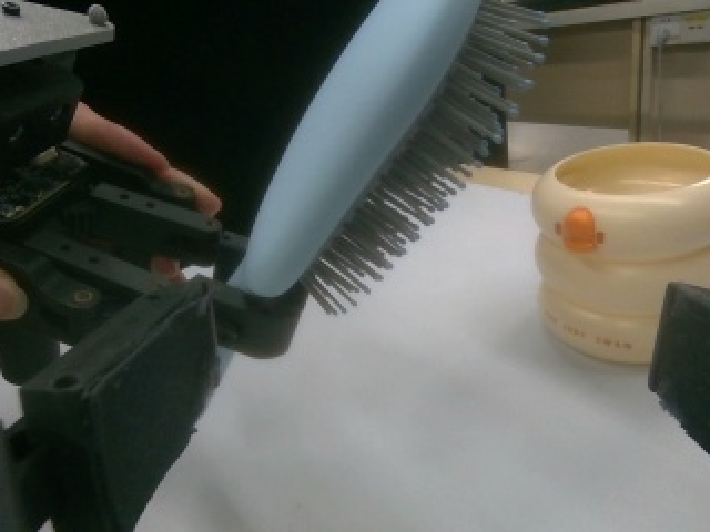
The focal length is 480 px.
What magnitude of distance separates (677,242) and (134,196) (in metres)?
0.240

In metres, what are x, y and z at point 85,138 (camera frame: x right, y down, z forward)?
(-0.108, -0.051, 0.201)

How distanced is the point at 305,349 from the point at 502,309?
14.4cm

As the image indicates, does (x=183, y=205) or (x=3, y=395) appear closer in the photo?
(x=183, y=205)

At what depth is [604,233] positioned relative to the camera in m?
0.224

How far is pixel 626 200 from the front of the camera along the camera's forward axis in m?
0.220

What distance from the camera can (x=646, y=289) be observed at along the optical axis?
22.9 cm

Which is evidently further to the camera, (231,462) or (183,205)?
(231,462)

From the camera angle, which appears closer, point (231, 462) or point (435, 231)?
point (231, 462)

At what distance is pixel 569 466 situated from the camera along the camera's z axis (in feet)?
0.712

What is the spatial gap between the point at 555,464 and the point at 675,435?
5.9 centimetres

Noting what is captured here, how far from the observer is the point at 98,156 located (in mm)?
199

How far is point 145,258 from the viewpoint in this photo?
203 millimetres

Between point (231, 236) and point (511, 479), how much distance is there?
6.53 inches

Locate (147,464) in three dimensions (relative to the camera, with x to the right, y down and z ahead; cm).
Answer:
(-2.8, 2.7, 6.8)

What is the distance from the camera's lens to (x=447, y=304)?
1.168 ft

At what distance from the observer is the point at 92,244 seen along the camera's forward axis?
195 millimetres
